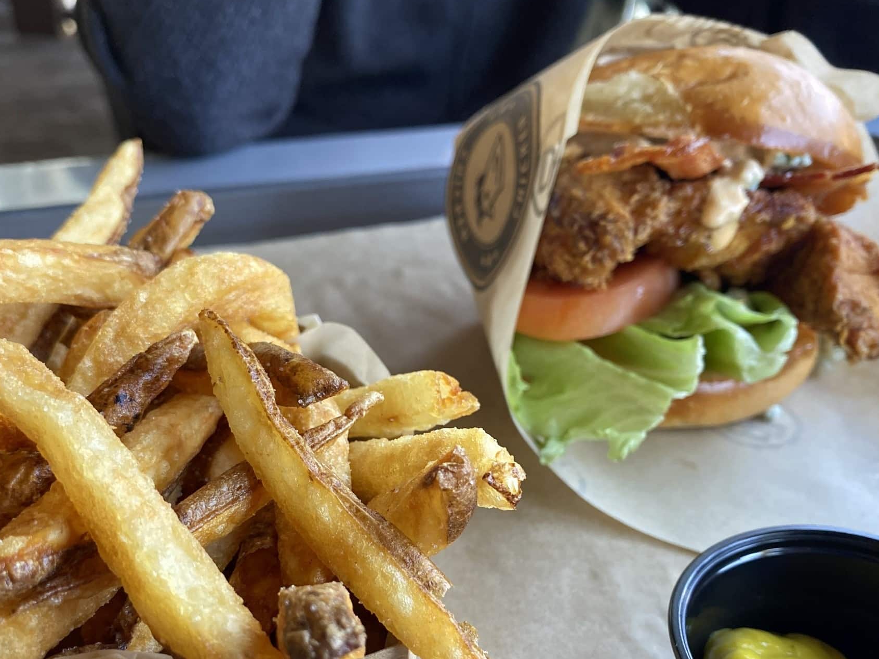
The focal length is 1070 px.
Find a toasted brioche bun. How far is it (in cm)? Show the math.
Location: (730, 107)
Edge pixels: (593, 74), (862, 143)
Size in pixels = √((862 − 593)² + (143 − 74)²) = 278 px
Actual size ≈ 9.0 cm
Depth = focal length × actual size ÷ size in pixels = 1070 × 9.0 ÷ 278 = 34.6 cm
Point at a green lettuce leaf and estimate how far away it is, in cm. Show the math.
Location: (643, 368)
Edge pixels: (514, 413), (792, 316)
Size in pixels = √((792 − 514)² + (413 − 316)²) = 294 px
Actual size ≈ 9.8 cm
Depth = focal length × actual size ÷ size in pixels = 1070 × 9.8 ÷ 294 = 35.7 cm
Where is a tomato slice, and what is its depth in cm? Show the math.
Location: (596, 304)
Edge pixels: (515, 325), (678, 281)
Size in pixels = √((678 − 515)² + (325 − 281)²) = 169 px
Actual size ≈ 5.6 cm
Depth = focal length × actual size ÷ size in pixels = 1070 × 5.6 ÷ 169 = 35.5 cm
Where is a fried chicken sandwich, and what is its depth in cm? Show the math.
Location: (696, 252)
Edge pixels: (551, 457), (817, 79)
Size in pixels = √((817 − 551)² + (457 − 79)²) = 462 px
Actual size ≈ 15.3 cm
Depth = focal length × actual size ÷ size in pixels = 1070 × 15.3 ÷ 462 = 35.4 cm
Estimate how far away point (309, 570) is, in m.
0.207
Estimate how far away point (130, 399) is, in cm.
20.9
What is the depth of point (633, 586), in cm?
31.7
